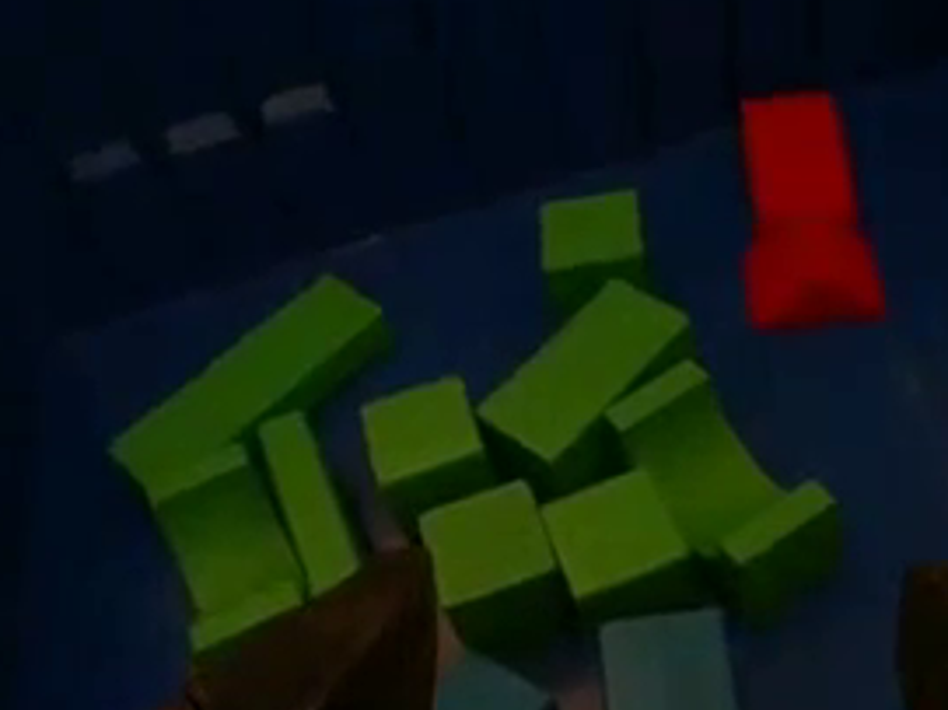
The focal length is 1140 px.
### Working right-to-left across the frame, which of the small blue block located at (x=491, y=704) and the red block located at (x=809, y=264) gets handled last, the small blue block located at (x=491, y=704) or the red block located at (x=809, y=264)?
The small blue block

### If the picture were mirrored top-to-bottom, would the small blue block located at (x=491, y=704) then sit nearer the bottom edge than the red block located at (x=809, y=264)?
No

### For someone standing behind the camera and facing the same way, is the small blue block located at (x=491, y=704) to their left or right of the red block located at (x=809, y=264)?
Left

